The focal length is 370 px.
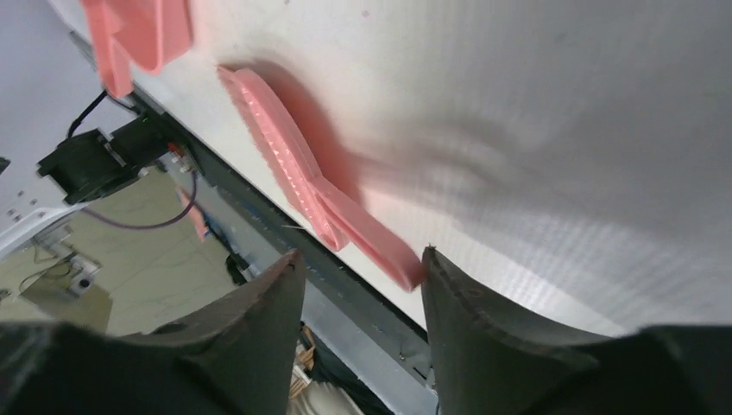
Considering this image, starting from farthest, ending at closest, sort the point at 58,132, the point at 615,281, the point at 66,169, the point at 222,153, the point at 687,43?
the point at 58,132 → the point at 66,169 → the point at 222,153 → the point at 615,281 → the point at 687,43

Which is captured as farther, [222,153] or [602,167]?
[222,153]

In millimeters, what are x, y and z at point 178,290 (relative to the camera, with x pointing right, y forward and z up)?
(-1446, 2898, -659)

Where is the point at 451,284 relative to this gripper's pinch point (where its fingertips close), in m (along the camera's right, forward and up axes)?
(0.026, -0.049, -0.003)

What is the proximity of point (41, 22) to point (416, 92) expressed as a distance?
0.821 metres

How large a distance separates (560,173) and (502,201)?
2.7cm

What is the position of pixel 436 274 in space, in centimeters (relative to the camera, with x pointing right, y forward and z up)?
(2.3, 11.5, -2.1)

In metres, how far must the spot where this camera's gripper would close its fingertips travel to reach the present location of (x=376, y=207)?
0.062

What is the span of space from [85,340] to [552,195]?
119 mm

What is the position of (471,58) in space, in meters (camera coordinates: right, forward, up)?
(0.031, 0.106, 0.043)

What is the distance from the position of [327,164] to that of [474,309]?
15.1cm

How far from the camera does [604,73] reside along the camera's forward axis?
0.084 metres

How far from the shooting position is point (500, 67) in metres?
0.101

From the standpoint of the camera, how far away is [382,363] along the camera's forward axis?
49.3 centimetres

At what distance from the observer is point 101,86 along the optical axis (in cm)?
77.6

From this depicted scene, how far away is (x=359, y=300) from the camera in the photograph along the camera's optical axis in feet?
1.224

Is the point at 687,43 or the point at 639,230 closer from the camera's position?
the point at 687,43

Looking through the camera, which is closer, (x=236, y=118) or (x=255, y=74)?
(x=255, y=74)

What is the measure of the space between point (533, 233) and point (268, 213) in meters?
0.345

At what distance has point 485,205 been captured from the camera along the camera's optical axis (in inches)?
5.56

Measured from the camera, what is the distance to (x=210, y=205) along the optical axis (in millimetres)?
761

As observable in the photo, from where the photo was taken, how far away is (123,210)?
325.2cm

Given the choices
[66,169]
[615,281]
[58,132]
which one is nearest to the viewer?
[615,281]

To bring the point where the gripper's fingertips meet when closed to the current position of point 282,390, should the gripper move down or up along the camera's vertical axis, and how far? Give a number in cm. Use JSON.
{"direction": "down", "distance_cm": 3.7}

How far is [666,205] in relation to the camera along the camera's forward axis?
0.092 metres

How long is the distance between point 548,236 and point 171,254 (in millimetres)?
3373

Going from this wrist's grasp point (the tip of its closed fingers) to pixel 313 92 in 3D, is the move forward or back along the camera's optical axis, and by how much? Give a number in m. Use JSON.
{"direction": "forward", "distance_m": 0.030}
